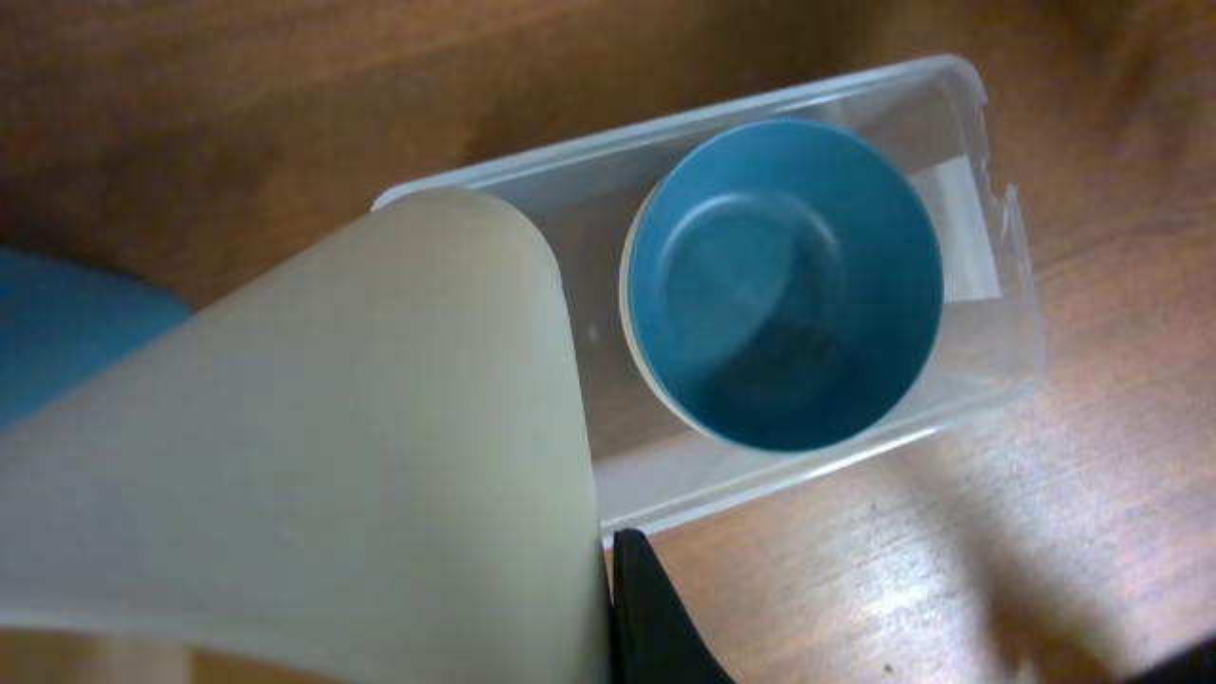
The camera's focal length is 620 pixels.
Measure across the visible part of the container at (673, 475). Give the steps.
Physical size ~ 18.7 cm
Opposite edges: (672, 116), (770, 493)
Size in the image = sqrt((770 - 672)**2 + (493 - 116)**2) = 390 px
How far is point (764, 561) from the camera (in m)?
0.408
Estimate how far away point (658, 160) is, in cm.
33.6
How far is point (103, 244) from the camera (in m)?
0.342
